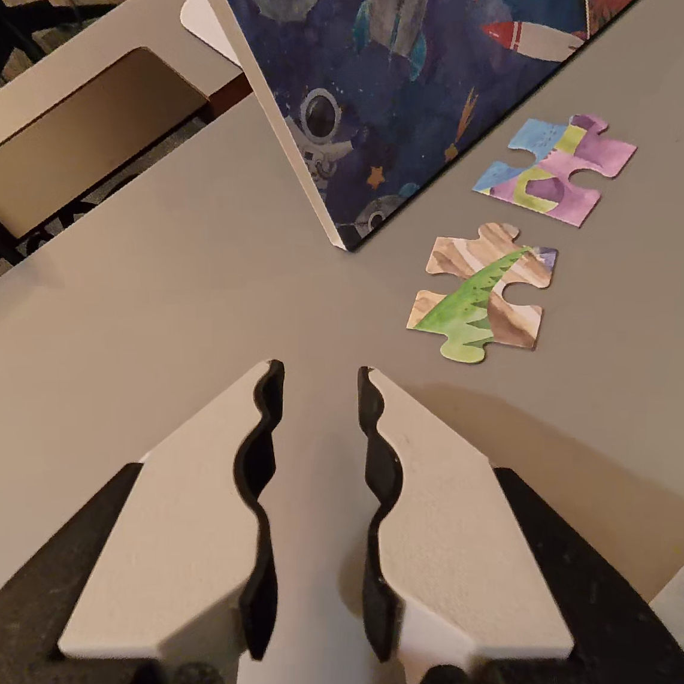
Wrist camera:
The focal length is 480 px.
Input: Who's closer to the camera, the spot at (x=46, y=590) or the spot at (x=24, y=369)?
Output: spot at (x=46, y=590)
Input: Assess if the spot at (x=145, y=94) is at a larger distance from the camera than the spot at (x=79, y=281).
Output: yes
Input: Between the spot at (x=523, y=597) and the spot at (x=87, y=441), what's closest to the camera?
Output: spot at (x=523, y=597)
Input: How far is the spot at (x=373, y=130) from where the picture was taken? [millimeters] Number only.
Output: 201
